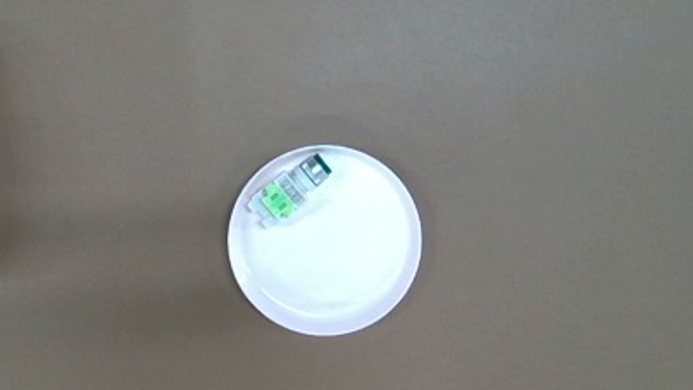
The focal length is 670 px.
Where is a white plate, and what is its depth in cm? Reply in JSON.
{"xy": [355, 282], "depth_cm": 65.2}
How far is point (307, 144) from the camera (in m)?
0.645
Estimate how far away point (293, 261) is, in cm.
65.4
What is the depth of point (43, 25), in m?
0.643
